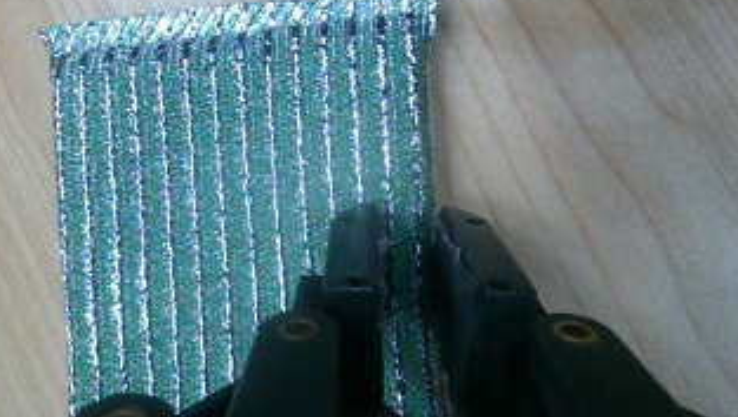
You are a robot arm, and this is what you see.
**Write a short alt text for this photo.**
A robot gripper reaches over a shiny green and silver striped scouring pad on a wooden surface.

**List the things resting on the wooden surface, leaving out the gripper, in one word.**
Sponge

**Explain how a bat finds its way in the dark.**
Many bats make high-pitched calls and listen for the echoes that bounce back from things around them.

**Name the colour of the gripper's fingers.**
Black

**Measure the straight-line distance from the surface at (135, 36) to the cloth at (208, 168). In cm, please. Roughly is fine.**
4 centimeters

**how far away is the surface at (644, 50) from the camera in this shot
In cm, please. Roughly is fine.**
11 centimeters

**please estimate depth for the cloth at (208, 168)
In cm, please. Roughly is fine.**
11 centimeters

